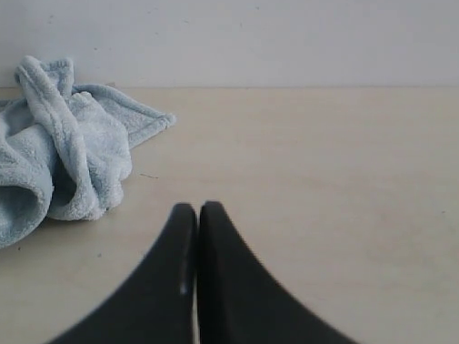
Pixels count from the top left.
Along the direction of approach, how far does the towel at column 34, row 156 lie ahead of the tips? Measure in millimetres. -> 244
left or right of the jaws: the towel at column 34, row 156 -> left
